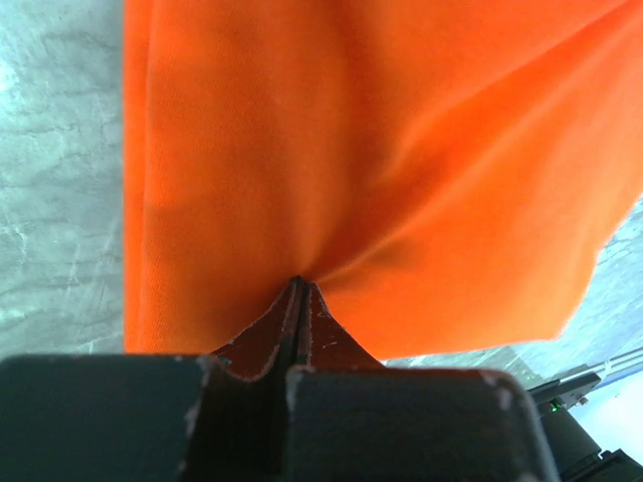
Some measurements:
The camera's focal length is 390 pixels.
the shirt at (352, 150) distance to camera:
11.9 centimeters.
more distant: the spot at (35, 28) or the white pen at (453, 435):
Not in the image.
